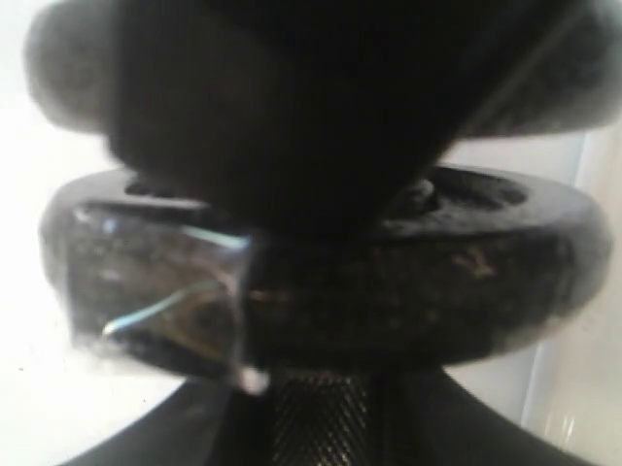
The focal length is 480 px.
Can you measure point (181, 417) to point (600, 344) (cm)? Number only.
15.1
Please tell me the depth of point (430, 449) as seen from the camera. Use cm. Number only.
6.1
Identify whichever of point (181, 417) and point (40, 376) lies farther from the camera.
point (40, 376)
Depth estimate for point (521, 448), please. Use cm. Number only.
6.2
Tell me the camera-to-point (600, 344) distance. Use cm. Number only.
16.4
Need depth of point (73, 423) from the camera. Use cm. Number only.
20.8
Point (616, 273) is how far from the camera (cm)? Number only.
16.6
